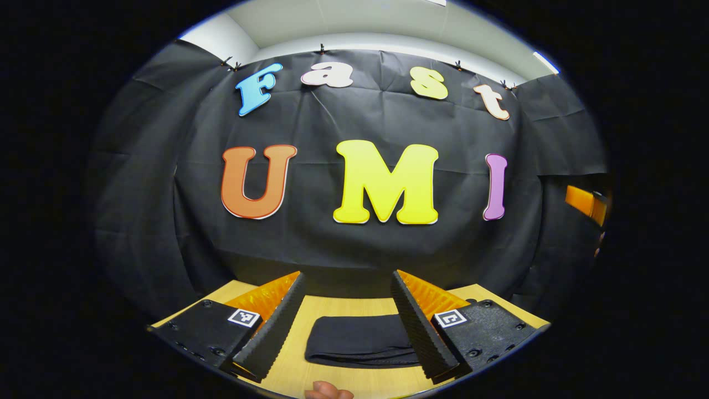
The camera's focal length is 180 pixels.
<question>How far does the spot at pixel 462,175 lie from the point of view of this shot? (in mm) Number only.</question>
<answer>557</answer>
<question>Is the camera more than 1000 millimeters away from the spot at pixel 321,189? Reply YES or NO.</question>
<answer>NO</answer>
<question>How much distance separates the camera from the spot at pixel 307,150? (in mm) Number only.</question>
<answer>562</answer>
